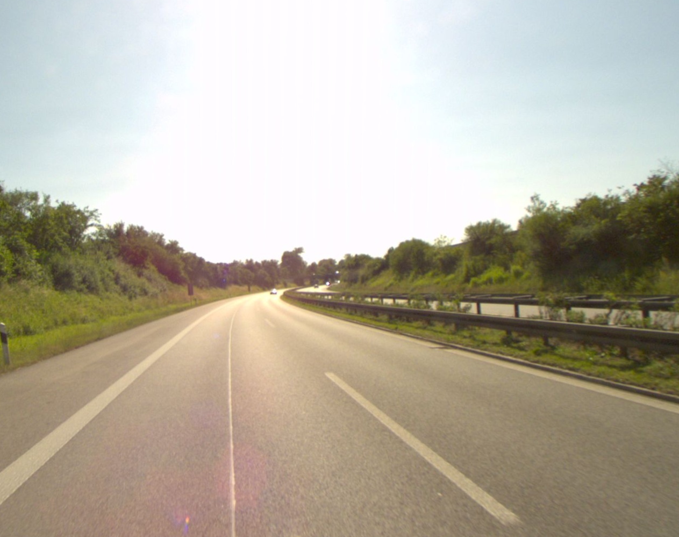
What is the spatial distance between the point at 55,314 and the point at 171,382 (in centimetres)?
1793

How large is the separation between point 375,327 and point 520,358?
31.1 ft

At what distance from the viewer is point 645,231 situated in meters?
34.8

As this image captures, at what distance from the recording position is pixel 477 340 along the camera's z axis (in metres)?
13.8

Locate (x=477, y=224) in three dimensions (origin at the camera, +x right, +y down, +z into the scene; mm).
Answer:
(14399, -4801, 61411)

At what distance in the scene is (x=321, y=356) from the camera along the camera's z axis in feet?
40.7

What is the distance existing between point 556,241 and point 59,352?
126 feet

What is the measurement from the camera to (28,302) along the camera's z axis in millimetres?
21155

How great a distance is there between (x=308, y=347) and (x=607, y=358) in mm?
7052

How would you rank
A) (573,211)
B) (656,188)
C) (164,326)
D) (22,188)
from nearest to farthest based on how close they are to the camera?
(164,326), (22,188), (656,188), (573,211)

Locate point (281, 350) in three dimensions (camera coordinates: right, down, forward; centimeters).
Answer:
(-177, 230, 1372)

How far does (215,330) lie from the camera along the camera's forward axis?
19.9m

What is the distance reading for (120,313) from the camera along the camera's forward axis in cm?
3311

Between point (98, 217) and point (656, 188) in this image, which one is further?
point (98, 217)

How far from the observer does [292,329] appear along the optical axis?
21.0m

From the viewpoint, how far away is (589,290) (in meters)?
36.2

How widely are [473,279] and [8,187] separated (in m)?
42.9

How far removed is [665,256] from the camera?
112 feet

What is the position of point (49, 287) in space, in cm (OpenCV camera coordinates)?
(-1755, 105, 2633)

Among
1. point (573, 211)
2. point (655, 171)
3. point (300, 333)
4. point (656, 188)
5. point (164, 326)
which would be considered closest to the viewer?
point (300, 333)

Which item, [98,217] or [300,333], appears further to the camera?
[98,217]

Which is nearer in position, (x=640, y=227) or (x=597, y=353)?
(x=597, y=353)

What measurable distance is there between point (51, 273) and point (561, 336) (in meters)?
28.2
